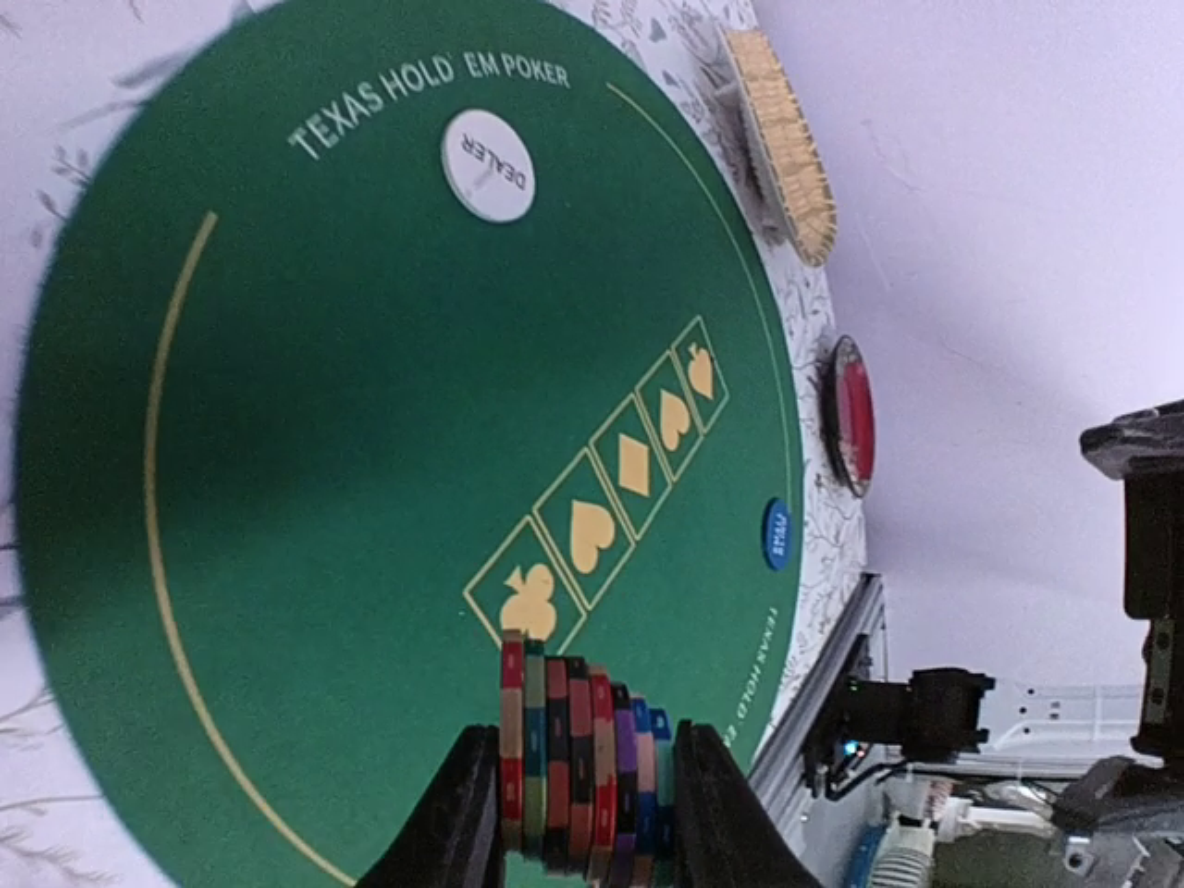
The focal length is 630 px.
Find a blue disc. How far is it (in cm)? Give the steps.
Position in the image: (774, 535)
Edge pixels: (777, 498), (777, 570)
Apparent size = 570 - 498 = 72 px
Real size ~ 5.1 cm
Depth = focal length * real size / apparent size = 630 * 5.1 / 72 = 44.6 cm
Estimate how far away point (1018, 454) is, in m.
0.58
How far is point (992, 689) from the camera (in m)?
0.44
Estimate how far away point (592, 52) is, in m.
0.30
